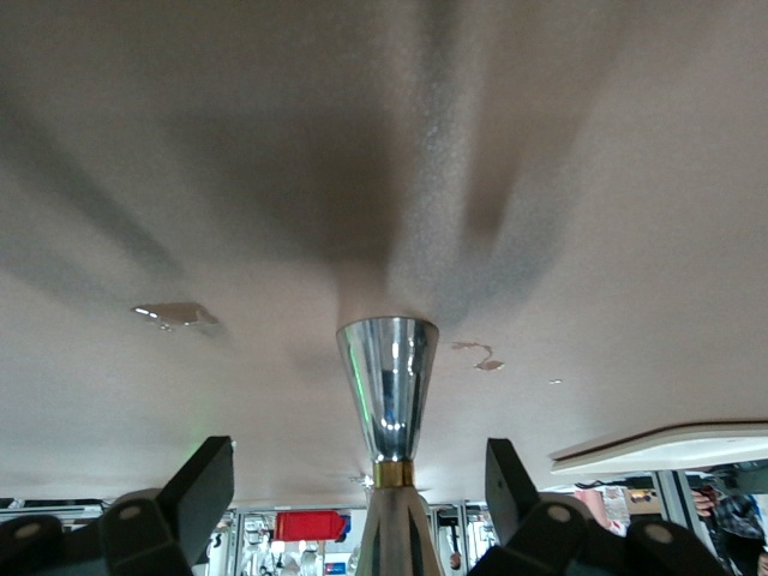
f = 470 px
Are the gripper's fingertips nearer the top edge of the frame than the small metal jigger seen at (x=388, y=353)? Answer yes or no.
No
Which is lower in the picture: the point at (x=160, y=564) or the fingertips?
The point at (x=160, y=564)
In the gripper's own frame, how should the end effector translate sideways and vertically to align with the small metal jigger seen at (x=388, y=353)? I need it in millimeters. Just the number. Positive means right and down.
10, -40
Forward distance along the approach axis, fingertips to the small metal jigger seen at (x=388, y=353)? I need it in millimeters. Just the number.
9
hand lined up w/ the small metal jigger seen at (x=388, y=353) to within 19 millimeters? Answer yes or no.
No
